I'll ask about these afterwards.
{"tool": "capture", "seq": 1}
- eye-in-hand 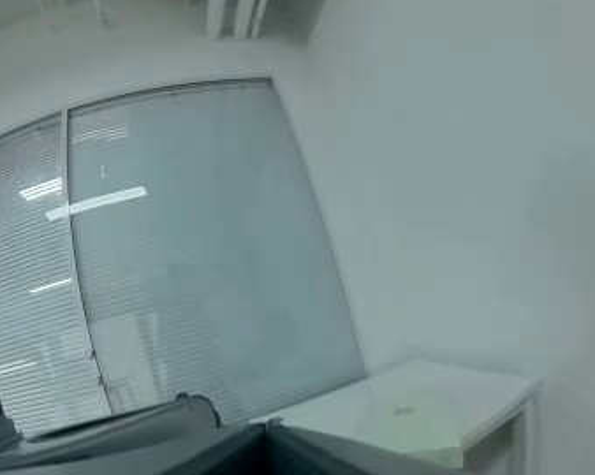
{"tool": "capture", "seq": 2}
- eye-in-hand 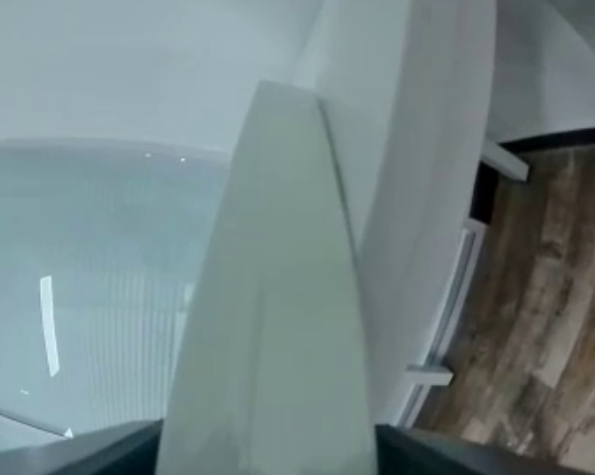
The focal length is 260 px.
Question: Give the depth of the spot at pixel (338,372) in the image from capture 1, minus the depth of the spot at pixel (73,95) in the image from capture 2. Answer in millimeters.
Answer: 471 mm.

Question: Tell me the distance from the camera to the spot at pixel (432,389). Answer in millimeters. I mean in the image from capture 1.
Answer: ~758 mm.

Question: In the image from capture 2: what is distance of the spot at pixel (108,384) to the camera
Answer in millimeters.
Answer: ~698 mm.

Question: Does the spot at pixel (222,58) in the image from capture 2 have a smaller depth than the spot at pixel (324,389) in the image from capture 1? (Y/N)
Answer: Y.

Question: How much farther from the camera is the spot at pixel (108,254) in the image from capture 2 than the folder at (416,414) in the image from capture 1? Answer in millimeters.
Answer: 108 mm.

